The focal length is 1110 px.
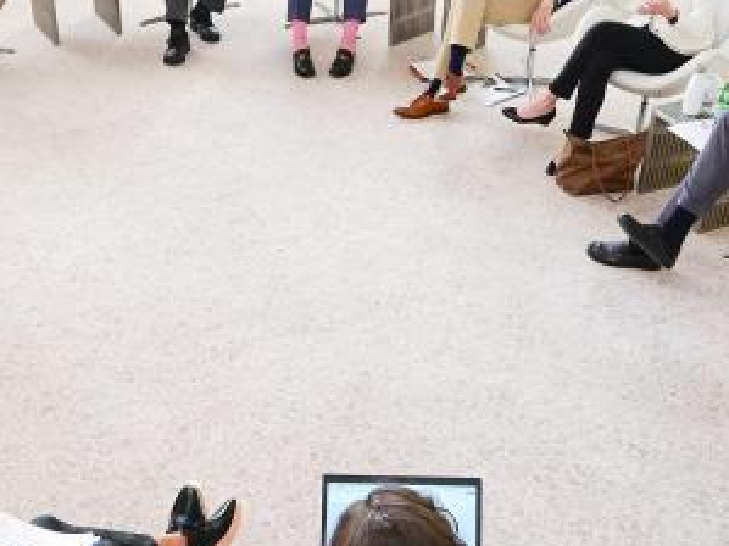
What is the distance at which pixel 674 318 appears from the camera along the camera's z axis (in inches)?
144

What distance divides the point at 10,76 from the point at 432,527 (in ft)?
14.5

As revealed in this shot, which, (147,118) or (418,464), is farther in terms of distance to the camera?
(147,118)

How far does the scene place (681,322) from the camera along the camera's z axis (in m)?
3.62

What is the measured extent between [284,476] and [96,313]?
1005 mm

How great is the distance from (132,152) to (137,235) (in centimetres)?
70

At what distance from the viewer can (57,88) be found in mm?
5126

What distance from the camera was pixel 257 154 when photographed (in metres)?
4.61

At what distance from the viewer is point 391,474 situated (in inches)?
117

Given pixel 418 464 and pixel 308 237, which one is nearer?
pixel 418 464

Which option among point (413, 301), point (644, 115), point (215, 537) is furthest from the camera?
point (644, 115)

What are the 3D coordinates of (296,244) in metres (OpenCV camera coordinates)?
(-0.25, -0.10, 3.99)

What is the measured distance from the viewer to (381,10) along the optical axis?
239 inches

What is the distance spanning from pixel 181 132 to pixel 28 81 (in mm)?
942

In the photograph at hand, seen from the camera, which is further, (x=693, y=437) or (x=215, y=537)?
(x=693, y=437)

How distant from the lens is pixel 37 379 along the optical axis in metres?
3.28

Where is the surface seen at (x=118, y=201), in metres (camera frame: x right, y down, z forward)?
(-0.94, -0.28, 4.24)

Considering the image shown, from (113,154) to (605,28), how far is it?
80.6 inches

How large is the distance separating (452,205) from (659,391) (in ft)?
4.12

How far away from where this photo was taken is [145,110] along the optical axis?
495cm

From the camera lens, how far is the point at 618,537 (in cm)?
279

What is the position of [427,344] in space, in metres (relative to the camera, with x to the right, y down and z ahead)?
(0.20, 0.22, 3.47)

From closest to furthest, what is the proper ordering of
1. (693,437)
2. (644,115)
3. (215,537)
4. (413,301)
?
(215,537), (693,437), (413,301), (644,115)
